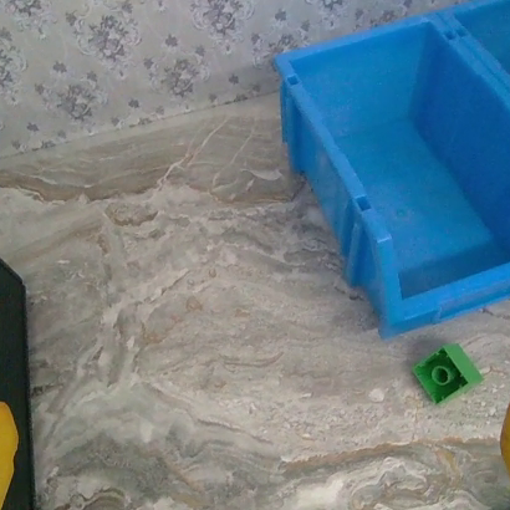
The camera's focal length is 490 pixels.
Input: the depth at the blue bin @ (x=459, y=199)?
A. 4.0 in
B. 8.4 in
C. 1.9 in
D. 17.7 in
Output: D.
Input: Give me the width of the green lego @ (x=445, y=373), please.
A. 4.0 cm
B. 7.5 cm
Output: A.
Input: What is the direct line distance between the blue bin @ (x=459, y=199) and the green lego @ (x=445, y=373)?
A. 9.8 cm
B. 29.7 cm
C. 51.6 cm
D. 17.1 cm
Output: D.
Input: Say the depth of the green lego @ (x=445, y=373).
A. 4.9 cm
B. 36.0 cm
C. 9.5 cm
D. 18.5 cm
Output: B.
